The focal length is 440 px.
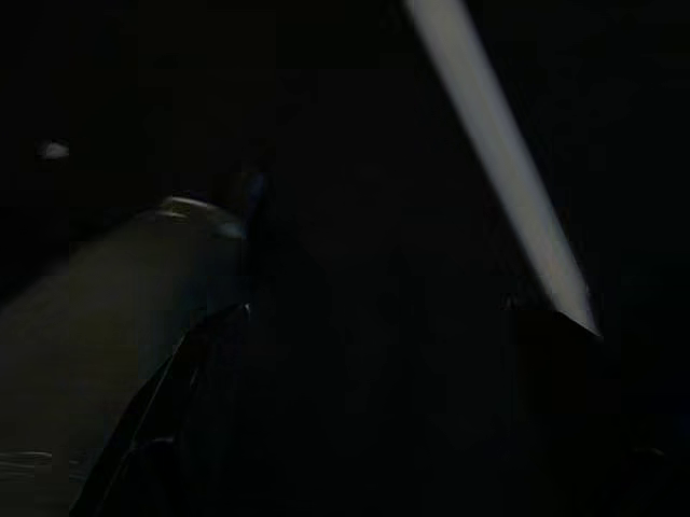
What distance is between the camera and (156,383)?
0.256ft

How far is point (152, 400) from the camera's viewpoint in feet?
0.246

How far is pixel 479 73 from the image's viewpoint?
0.582 m

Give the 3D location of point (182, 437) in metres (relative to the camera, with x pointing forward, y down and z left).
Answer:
(0.071, 0.030, 0.027)

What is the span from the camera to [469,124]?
62.4 centimetres

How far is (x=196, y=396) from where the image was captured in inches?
3.01

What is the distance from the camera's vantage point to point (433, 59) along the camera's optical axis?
1.965ft

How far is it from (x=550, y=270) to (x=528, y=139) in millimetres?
209

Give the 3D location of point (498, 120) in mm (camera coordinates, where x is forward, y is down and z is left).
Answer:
(611, -187, -216)

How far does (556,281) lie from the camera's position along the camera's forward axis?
0.690 metres

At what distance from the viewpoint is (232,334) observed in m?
0.100

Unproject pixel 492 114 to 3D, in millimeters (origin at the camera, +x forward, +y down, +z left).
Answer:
(613, -195, -207)

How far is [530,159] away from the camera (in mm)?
634
